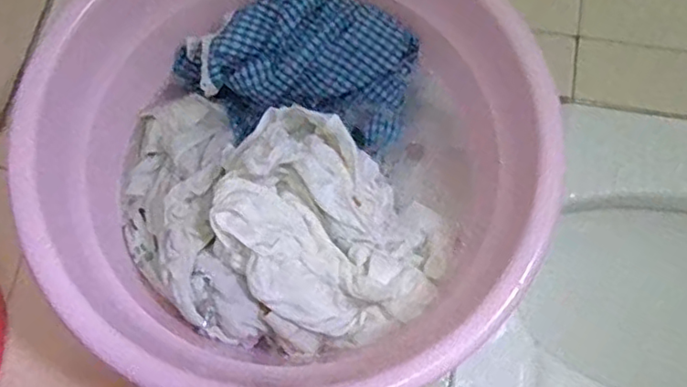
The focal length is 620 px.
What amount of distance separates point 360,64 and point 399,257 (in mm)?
201

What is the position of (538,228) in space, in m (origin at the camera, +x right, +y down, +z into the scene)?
(0.158, 0.028, 0.502)

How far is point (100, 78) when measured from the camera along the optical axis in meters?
0.594

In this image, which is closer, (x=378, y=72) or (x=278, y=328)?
(x=278, y=328)

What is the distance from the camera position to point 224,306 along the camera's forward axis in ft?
1.913

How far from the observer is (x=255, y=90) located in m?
0.614

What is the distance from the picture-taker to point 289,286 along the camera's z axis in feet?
1.893

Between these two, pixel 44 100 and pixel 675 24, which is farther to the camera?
pixel 675 24

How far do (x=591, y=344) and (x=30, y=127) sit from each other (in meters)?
0.765

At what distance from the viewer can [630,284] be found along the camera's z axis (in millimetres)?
871

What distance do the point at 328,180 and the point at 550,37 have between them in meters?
0.348

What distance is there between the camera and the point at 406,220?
629 mm

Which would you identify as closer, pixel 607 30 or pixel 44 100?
pixel 44 100

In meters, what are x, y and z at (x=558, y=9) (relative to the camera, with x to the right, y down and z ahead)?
(0.269, -0.230, 0.777)

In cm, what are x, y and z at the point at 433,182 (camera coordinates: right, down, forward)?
(9.3, -1.2, 64.2)

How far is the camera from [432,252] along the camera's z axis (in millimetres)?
610

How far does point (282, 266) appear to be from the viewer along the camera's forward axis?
571 millimetres

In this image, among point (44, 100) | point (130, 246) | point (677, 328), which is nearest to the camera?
point (44, 100)

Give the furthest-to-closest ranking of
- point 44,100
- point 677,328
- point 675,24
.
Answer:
1. point 677,328
2. point 675,24
3. point 44,100

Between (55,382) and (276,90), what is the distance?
15.35 inches

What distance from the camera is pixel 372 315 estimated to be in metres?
0.586

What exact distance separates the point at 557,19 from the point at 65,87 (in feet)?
1.889

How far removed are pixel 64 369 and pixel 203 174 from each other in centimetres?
27.5
